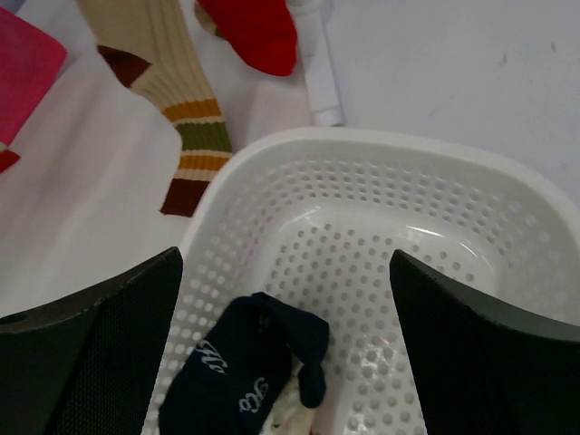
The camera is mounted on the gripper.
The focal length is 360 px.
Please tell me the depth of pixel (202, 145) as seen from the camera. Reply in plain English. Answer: It's about 14.3 in away.
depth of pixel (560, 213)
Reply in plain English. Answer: Depth: 7.3 in.
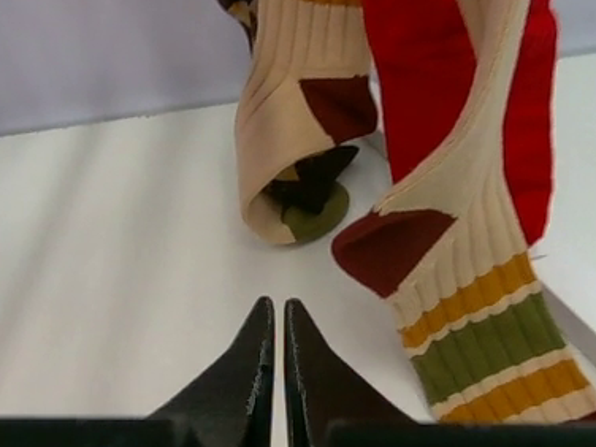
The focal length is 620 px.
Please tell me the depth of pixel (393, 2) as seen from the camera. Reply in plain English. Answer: It's about 9.2 in away.
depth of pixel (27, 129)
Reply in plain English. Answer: Depth: 21.9 in.
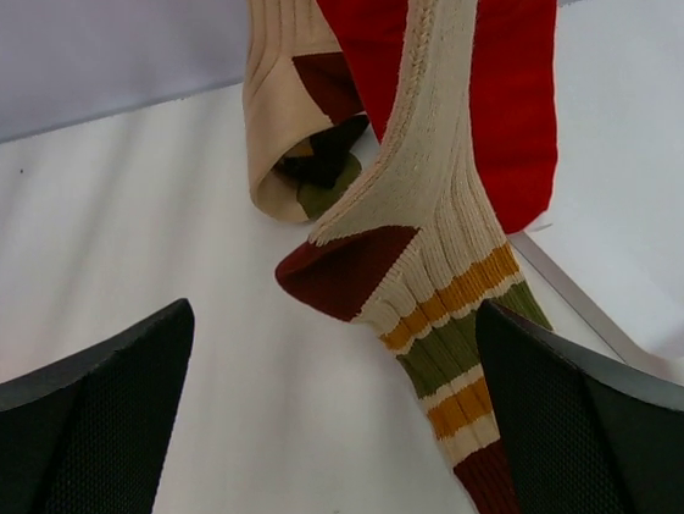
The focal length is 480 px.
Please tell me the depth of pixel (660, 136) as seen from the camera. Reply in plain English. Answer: It's about 11.2 in away.
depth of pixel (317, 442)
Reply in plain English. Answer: Depth: 9.3 in.
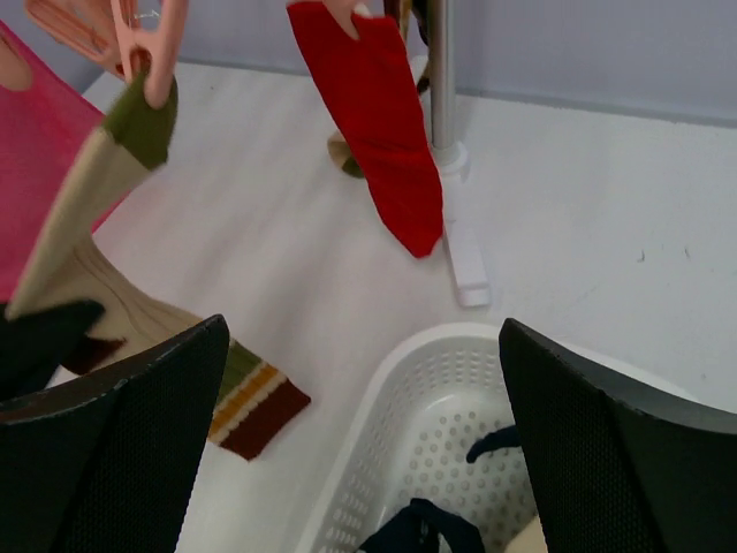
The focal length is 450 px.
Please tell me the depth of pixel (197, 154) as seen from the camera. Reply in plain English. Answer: It's about 23.2 in away.
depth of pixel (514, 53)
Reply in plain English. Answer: Depth: 21.4 in.
